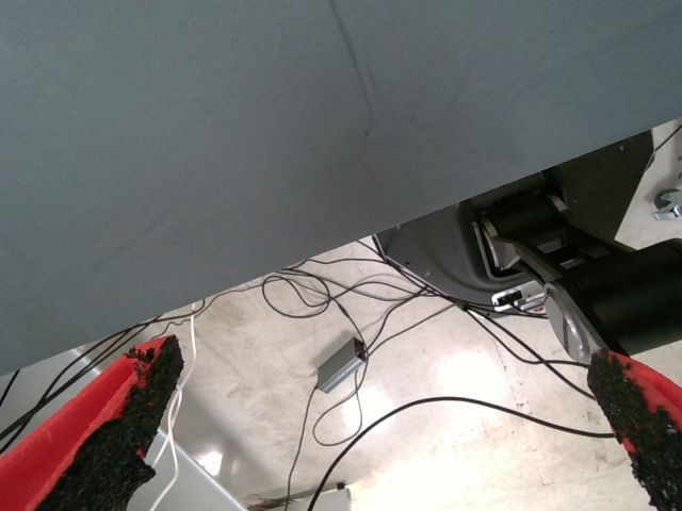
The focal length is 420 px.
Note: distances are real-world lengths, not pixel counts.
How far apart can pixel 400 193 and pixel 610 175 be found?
0.848 metres

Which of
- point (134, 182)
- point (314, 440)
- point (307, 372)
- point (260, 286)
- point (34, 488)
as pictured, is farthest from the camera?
point (314, 440)

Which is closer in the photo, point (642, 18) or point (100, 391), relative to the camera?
point (100, 391)

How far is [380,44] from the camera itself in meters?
0.220

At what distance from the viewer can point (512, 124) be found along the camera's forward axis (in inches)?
9.72

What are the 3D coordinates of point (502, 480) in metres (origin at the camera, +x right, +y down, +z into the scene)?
(0.836, 1.189, 2.229)

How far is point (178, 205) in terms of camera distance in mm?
261

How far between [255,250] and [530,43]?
20.5 cm

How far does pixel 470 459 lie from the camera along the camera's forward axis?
2.103 metres

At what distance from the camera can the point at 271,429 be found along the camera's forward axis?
1.762 m

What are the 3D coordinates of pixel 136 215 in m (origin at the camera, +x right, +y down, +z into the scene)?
(-0.134, -0.029, 0.262)

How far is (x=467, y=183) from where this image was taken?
265 millimetres

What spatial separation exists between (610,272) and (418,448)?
173.1 centimetres

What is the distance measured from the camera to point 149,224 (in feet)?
0.872

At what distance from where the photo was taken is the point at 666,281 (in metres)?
0.495

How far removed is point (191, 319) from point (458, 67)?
1.302 metres

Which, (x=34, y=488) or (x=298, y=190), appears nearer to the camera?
(x=34, y=488)

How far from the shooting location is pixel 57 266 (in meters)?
0.276

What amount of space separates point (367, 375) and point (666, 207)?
1151 mm

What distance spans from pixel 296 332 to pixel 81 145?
4.232ft

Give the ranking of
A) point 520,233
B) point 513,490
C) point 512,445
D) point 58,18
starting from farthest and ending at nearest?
point 513,490 → point 512,445 → point 520,233 → point 58,18

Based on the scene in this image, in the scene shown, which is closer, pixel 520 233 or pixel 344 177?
pixel 344 177

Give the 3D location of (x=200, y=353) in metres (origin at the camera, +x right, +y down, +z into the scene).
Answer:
(-0.538, 0.340, 1.517)
